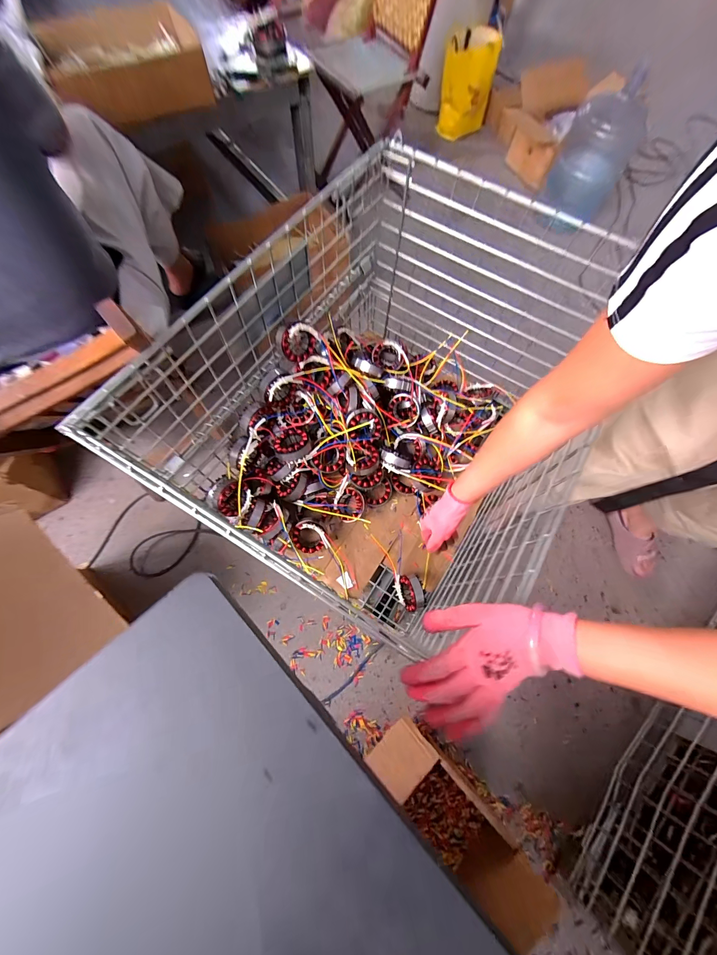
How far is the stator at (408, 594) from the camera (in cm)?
80.9
